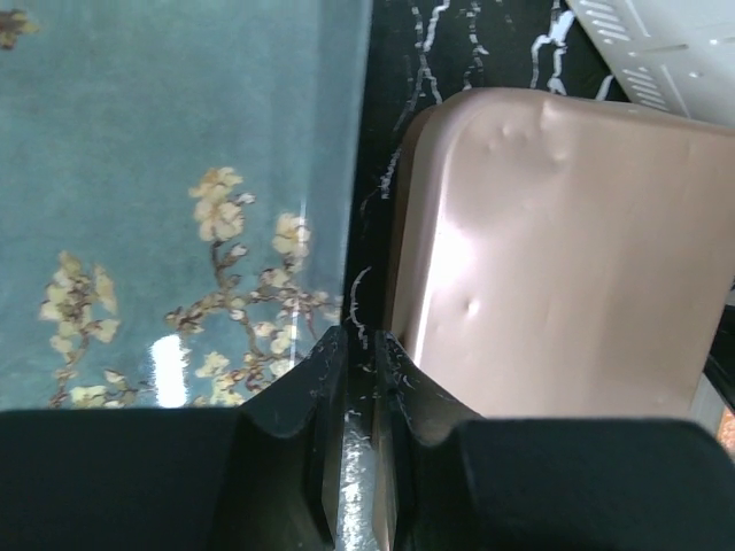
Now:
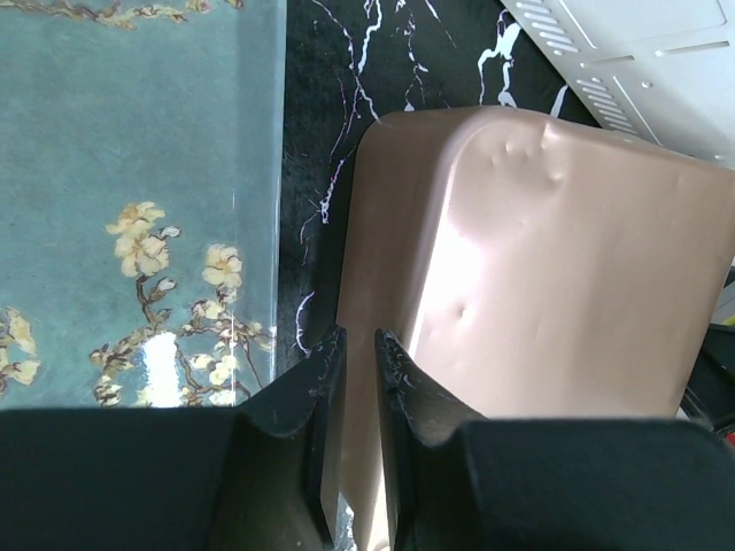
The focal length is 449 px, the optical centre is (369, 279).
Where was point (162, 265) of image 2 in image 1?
[236, 231]
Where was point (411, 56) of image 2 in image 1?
[473, 38]
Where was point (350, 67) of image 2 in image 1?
[417, 45]
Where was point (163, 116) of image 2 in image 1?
[248, 83]
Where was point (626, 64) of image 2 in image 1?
[678, 53]
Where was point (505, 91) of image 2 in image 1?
[556, 77]
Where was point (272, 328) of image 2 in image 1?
[339, 297]
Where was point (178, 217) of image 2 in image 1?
[254, 184]
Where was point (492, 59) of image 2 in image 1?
[546, 45]
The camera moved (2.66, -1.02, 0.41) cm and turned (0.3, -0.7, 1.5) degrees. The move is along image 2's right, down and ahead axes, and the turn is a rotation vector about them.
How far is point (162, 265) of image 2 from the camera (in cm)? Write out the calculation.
Match in image 1: (236, 231)
Lens distortion: small
With the camera's turn undone = (236, 231) rotated by (-0.3, 0.7, -1.5) degrees = (241, 237)
Shift in x = 241 - 162 = 79 px
Pixels from centre = 241 - 369 = -128 px
Depth = (focal length * move right - pixels from centre * move ahead) / shift = (449 * 2.66 - (-128) * 0.41) / 79 = (1194.34 - (-52.48)) / 79 = 1246.82 / 79 = 15.8 cm
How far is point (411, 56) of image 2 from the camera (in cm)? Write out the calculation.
Match in image 1: (473, 38)
Lens distortion: small
With the camera's turn undone = (473, 38) rotated by (-0.3, 0.7, -1.5) degrees = (472, 38)
Shift in x = 472 - 411 = 61 px
Pixels from centre = 472 - 369 = 103 px
Depth = (focal length * move right - pixels from centre * move ahead) / shift = (449 * 2.66 - 103 * 0.41) / 61 = (1194.34 - 42.23) / 61 = 1152.11 / 61 = 18.9 cm
